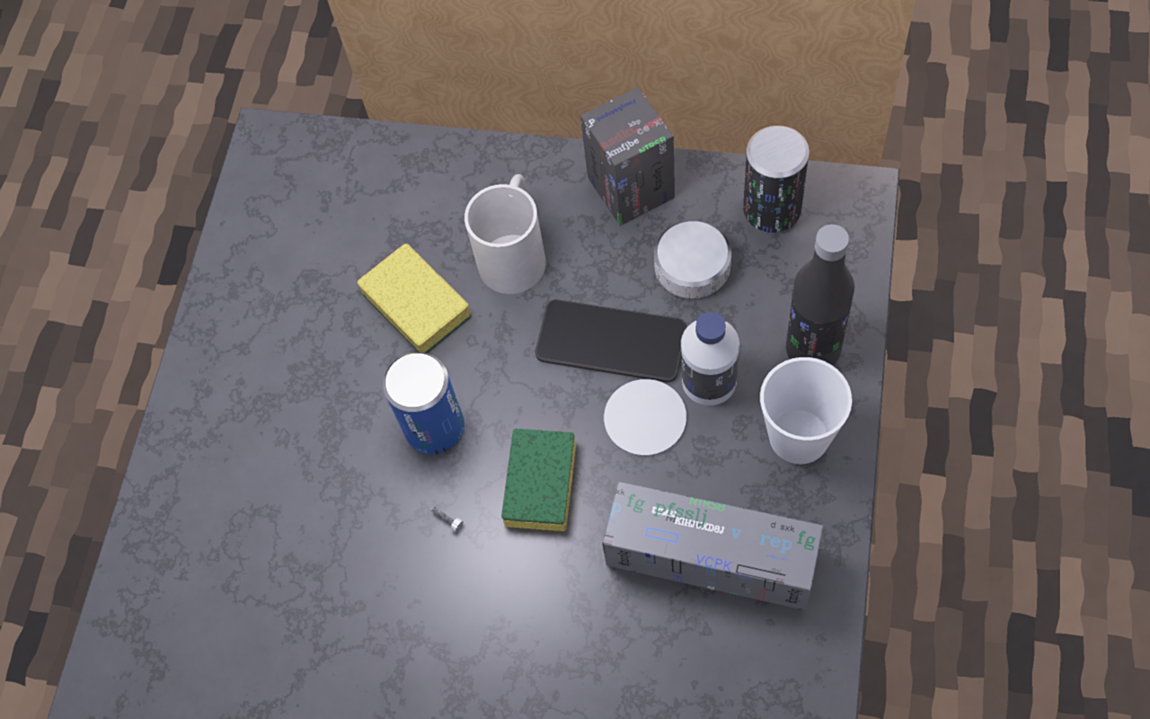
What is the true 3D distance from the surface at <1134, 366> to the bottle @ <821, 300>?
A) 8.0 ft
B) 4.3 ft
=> B
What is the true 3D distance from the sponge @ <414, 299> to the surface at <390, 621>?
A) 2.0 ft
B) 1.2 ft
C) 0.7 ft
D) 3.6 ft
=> B
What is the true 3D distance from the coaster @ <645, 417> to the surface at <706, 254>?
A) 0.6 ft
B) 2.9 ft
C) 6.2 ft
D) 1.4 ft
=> A
